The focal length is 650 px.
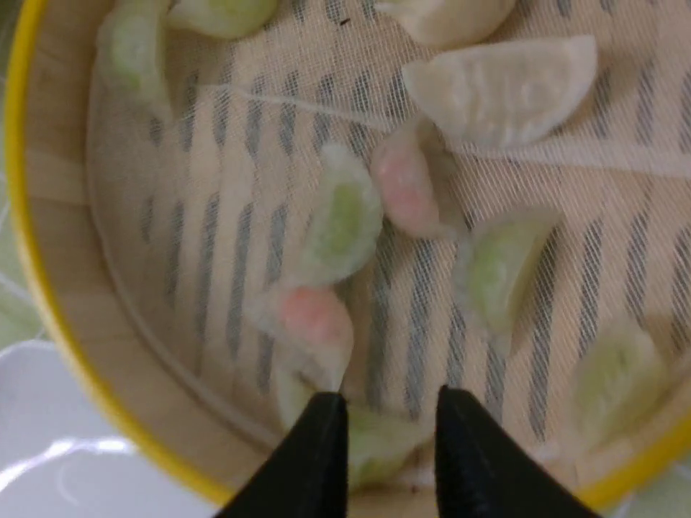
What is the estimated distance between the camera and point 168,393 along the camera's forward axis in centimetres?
21.6

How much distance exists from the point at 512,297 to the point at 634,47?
0.081 meters

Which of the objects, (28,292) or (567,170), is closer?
(567,170)

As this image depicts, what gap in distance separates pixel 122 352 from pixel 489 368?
0.119 metres

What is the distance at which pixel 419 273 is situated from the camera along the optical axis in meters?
0.203

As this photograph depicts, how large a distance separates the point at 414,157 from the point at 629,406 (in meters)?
0.098

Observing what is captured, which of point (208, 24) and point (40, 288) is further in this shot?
point (208, 24)

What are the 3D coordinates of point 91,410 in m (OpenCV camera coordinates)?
(-0.097, 0.058, 0.254)

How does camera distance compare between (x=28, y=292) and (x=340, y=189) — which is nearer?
(x=340, y=189)

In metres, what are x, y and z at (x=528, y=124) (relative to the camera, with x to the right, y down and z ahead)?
(0.055, -0.041, 0.197)

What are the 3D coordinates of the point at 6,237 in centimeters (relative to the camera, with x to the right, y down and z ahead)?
(-14.7, -0.9, 29.0)

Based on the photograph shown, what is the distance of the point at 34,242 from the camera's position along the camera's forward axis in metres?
0.208

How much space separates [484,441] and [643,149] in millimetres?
131

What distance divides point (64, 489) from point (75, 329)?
0.310 ft

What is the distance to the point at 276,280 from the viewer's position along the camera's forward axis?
0.219 meters

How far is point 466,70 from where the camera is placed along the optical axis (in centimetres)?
20.3

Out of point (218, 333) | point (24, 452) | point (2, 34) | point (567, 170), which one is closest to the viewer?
point (567, 170)

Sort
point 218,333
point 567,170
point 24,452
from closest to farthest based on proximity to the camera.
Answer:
point 567,170 < point 218,333 < point 24,452

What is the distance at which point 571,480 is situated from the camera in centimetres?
18.2

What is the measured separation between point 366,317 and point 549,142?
0.255 ft

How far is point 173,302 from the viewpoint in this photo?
0.755 feet

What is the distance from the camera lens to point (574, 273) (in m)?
0.198

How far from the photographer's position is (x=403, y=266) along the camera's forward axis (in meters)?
0.204
